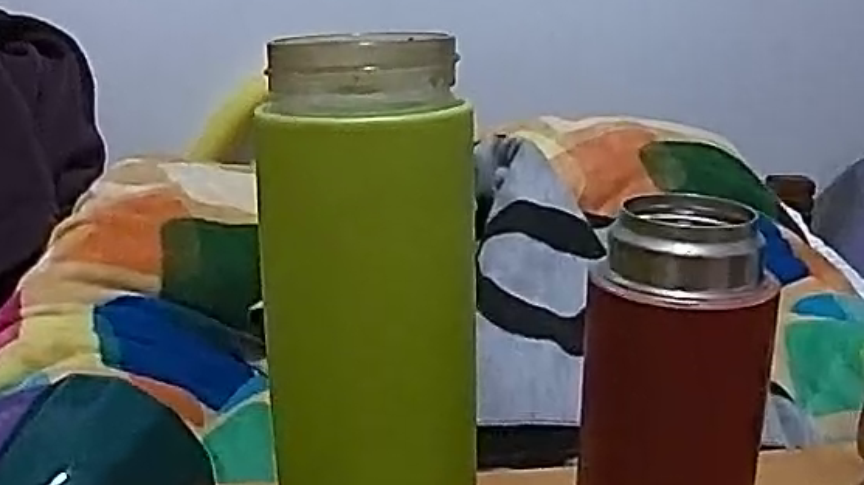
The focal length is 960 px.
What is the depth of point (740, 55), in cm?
183.1
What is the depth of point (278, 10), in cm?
166.4
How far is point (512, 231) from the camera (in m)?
0.649
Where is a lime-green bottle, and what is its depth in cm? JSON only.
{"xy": [363, 130], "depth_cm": 23.6}
